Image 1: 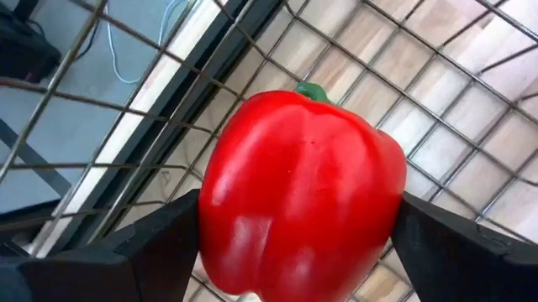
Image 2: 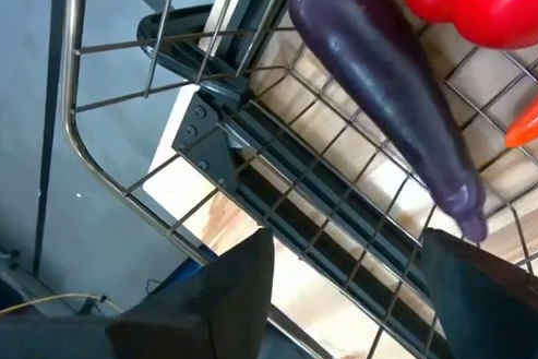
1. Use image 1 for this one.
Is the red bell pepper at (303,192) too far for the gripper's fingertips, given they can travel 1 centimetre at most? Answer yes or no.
yes
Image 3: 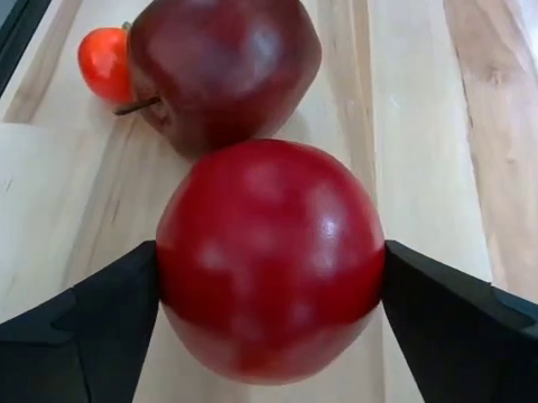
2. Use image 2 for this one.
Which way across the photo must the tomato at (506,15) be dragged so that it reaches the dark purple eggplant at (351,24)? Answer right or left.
left
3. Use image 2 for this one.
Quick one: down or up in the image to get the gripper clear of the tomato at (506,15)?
down
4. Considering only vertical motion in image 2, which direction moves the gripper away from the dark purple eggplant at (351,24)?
down
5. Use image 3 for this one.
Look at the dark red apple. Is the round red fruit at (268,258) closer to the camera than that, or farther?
closer
